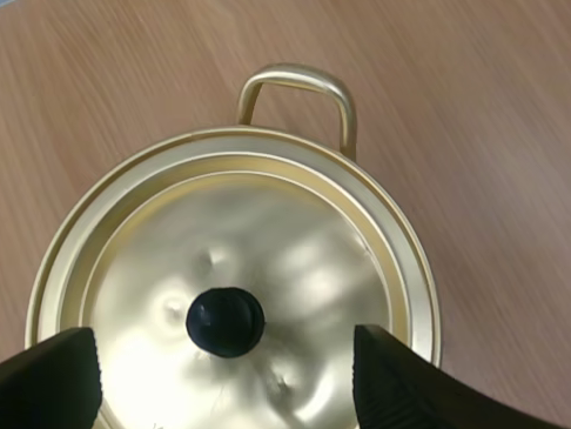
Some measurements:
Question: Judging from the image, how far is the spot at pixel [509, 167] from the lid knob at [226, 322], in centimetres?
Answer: Roughly 19.8 cm.

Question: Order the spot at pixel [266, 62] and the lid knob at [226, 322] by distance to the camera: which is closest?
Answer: The lid knob at [226, 322].

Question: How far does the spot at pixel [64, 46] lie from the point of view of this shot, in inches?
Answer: Roughly 12.6 in.

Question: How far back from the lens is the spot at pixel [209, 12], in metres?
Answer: Roughly 0.316 m.

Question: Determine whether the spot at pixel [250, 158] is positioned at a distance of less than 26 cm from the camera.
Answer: Yes.

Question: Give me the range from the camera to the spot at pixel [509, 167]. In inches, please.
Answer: Roughly 10.7 in.

